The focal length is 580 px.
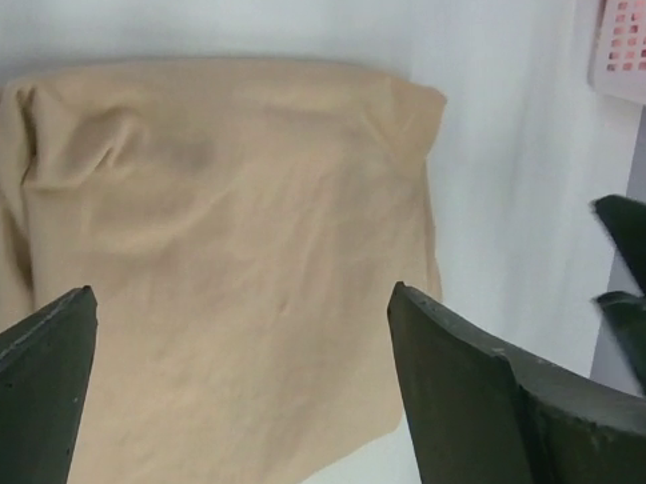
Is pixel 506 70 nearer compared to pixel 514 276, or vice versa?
pixel 506 70

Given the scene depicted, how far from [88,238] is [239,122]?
9.1cm

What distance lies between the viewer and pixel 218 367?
278 millimetres

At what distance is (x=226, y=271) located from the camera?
279mm

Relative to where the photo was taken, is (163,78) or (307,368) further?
(307,368)

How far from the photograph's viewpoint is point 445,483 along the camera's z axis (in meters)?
0.112

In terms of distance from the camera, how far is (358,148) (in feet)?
1.105

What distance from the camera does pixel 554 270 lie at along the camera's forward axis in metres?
0.594

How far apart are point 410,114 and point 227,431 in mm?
210

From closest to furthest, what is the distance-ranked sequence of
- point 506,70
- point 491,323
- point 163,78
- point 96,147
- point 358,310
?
point 96,147 → point 163,78 → point 358,310 → point 506,70 → point 491,323

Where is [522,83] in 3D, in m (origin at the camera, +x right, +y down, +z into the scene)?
(0.157, -0.127, 0.478)

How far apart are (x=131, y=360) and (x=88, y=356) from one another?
0.113m

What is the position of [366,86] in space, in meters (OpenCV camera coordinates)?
(0.023, -0.088, 0.328)

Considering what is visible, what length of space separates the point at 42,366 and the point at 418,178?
30.1 centimetres

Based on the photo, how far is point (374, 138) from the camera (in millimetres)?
348

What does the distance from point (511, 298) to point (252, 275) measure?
1.055ft

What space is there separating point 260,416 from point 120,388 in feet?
0.280

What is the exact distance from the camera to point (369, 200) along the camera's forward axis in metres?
0.346

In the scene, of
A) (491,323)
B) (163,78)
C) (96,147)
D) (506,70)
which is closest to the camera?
(96,147)

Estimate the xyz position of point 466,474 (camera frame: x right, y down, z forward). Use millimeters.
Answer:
(24, 39, 102)

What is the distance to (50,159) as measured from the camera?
205 millimetres

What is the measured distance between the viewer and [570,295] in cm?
63.5

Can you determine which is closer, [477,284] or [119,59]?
[119,59]
